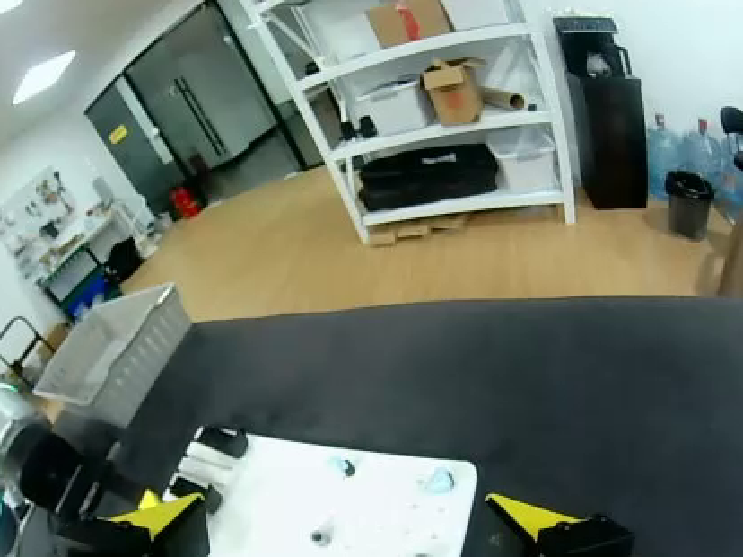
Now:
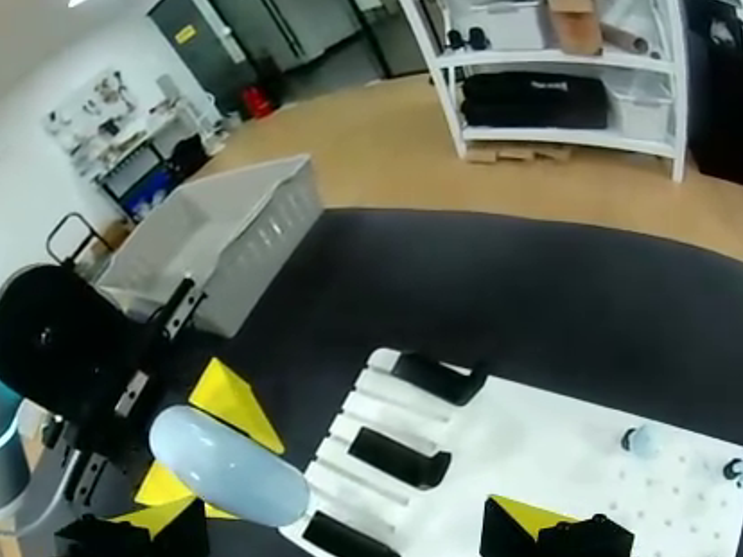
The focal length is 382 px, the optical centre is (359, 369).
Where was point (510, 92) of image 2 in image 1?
[402, 173]
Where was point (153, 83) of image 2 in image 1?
[89, 185]
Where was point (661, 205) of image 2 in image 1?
[555, 252]
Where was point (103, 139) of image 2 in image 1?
[44, 241]
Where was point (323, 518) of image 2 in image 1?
hidden
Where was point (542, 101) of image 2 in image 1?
[432, 176]
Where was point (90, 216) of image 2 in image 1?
[35, 319]
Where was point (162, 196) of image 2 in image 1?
[100, 300]
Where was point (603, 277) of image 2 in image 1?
[362, 349]
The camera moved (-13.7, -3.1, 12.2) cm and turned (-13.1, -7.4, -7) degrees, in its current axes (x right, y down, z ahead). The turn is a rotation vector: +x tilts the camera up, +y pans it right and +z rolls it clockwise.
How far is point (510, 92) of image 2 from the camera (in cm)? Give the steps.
Same point in image 1: (402, 173)
Lens distortion: too large to triangulate
Estimated depth ≈ 135.8 cm
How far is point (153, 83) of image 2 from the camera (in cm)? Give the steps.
Same point in image 1: (89, 185)
Lens distortion: too large to triangulate
Estimated depth ≈ 299.5 cm
